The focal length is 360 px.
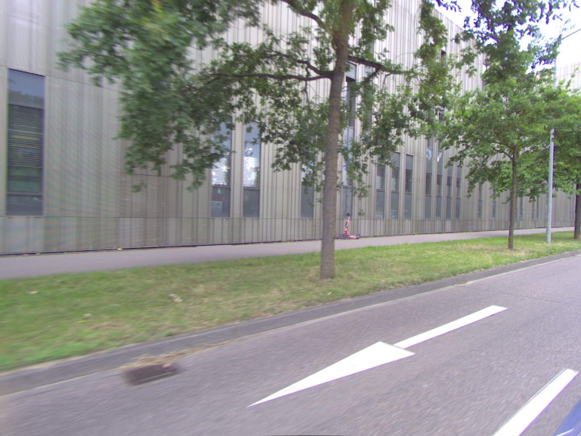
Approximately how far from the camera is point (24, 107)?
990 centimetres

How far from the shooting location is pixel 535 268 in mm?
10030

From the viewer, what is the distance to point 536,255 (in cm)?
1156

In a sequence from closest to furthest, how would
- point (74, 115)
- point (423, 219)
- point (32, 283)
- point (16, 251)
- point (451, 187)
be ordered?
point (32, 283), point (16, 251), point (74, 115), point (423, 219), point (451, 187)

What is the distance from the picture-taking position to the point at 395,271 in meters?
8.25

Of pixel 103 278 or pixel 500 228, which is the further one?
pixel 500 228

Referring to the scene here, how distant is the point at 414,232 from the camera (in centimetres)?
2120

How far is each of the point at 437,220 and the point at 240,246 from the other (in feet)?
48.3

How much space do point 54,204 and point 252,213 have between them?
6392mm

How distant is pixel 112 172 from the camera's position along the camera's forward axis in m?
11.1

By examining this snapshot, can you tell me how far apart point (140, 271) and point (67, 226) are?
395cm

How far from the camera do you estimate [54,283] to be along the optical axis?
22.9ft

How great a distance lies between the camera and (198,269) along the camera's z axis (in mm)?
8685

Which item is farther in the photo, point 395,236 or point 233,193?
point 395,236

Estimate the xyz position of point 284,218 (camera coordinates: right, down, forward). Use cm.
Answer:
(-22, 4, 1529)

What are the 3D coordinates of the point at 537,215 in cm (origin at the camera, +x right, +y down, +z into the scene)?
(2425, -26, 3417)

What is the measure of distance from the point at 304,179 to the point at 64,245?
280 inches

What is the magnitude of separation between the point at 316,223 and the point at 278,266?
716 cm

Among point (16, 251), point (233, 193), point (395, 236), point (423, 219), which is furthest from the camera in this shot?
point (423, 219)

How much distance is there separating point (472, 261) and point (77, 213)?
36.9 feet

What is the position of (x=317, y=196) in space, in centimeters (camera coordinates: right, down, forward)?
(123, -94, 1636)

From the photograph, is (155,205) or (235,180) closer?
(155,205)

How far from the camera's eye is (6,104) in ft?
31.8
